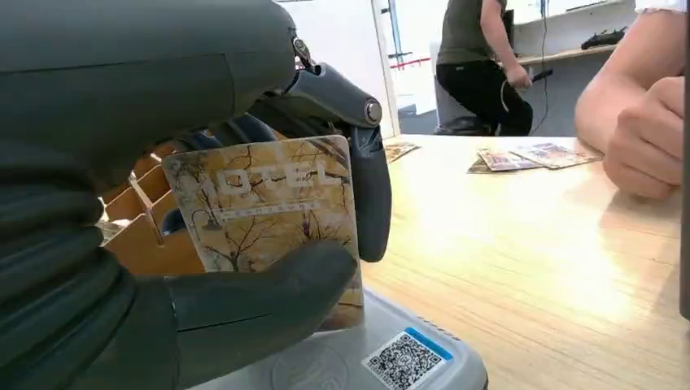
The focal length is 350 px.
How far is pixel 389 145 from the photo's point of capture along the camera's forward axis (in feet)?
1.93

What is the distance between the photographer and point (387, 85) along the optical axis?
2.036 feet
